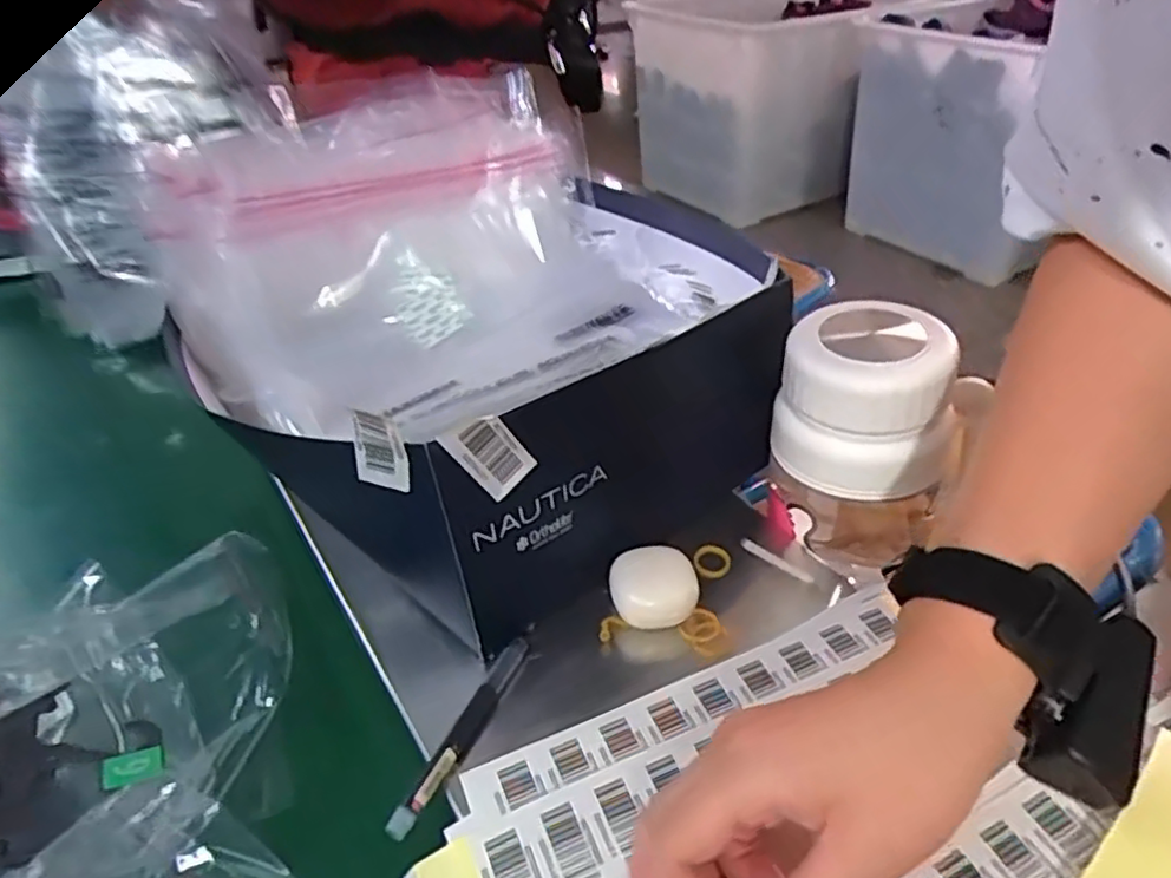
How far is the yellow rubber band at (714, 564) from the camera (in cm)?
45.1
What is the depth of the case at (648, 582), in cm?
41.6
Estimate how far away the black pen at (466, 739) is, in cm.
35.6
